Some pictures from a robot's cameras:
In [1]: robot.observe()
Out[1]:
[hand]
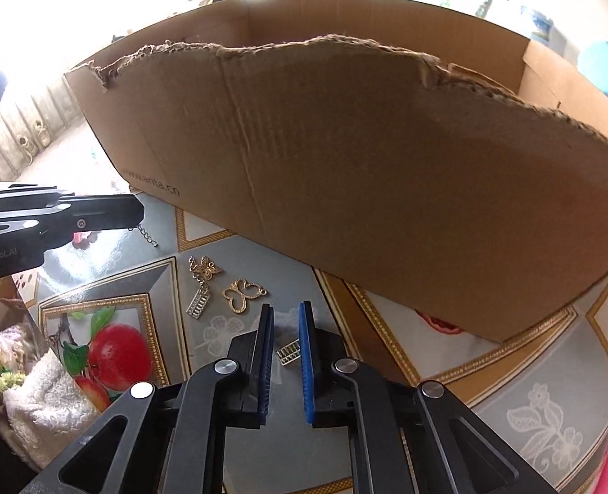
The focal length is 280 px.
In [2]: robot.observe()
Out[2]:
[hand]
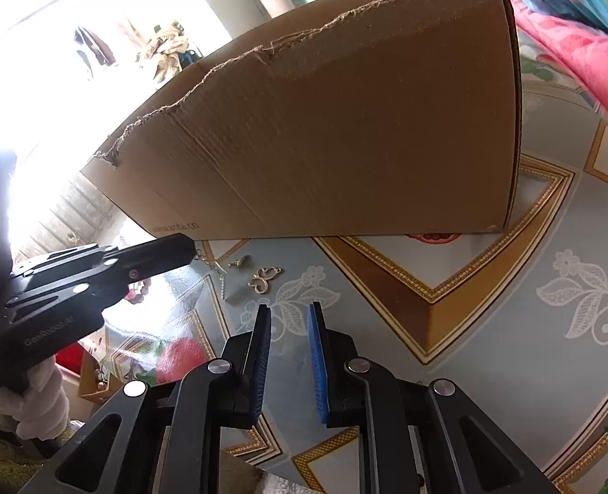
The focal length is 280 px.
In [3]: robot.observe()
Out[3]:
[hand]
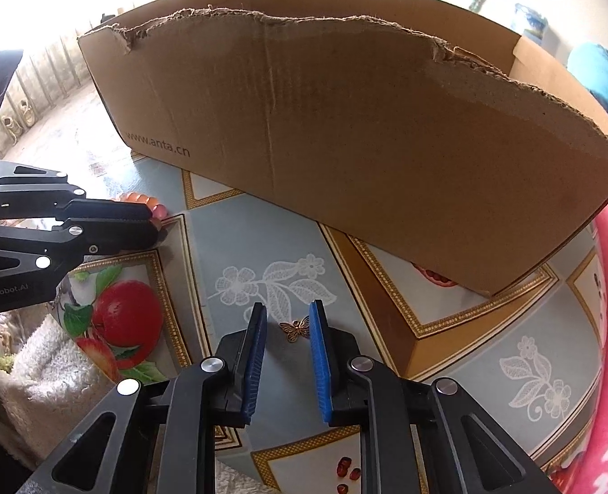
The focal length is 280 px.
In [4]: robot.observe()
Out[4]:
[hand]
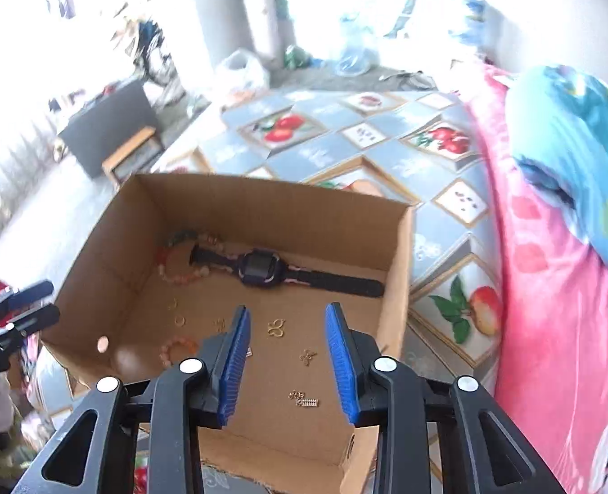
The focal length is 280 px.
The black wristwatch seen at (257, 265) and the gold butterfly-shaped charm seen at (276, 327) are 0.070m apart.
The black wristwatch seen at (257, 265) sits 0.292m from the camera.
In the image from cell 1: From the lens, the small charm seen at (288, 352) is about 0.106m away.
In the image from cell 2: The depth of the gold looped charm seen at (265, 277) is 0.177m.
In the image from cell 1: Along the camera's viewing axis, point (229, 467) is 0.077m out.
